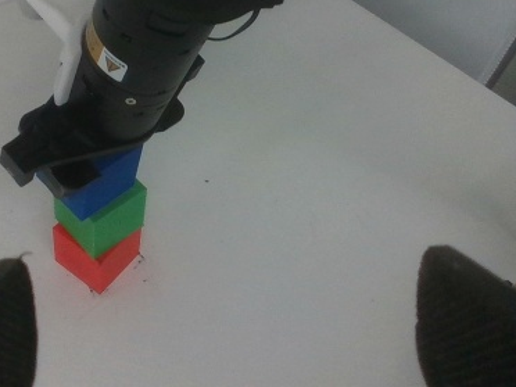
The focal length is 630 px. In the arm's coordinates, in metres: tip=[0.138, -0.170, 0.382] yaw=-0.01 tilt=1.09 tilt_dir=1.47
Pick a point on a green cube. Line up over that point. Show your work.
Green cube: pixel (99, 232)
Where the gripper would land: below the picture
Gap right in the picture ~ -0.033 m
Gap up in the picture ~ 0.190 m
Picture right, in the arm's axes = (cos(yaw), sin(yaw)) = (cos(-0.01), sin(-0.01)) = (1.000, -0.010)
Picture up, in the arm's axes = (-sin(yaw), cos(yaw)) = (0.010, 1.000)
Move = gap right * picture right + gap up * picture up = -0.033 * (1.000, -0.010) + 0.190 * (0.010, 1.000) = (-0.031, 0.190) m
Goal = tip + move = (0.138, -0.170) + (-0.031, 0.190) = (0.107, 0.020) m
Length of the move = sqrt((-0.031)**2 + 0.190**2) = 0.193 m
Lined up before the move (within 0.02 m)? 0.193 >= 0.02, so no
